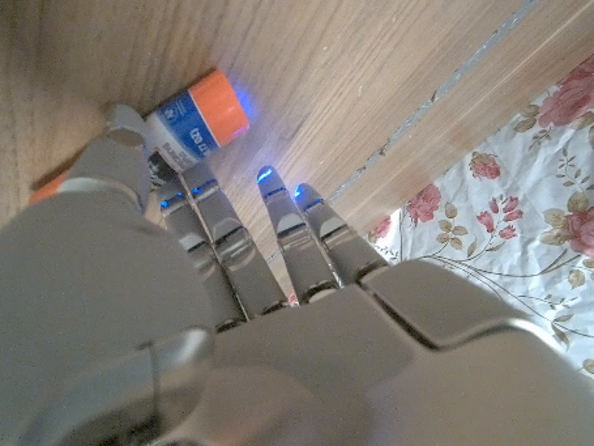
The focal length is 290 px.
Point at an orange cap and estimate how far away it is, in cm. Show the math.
Location: (213, 93)
Edge pixels: (202, 117), (237, 98)
Size in the image = sqrt((237 - 202)^2 + (117 - 98)^2) = 40 px
Real size: about 1.7 cm
Distance = focal length * real size / size in the image = 290 * 1.7 / 40 = 12.3 cm
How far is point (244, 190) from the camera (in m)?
0.230
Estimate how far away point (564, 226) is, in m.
0.377
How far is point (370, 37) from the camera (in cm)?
16.3
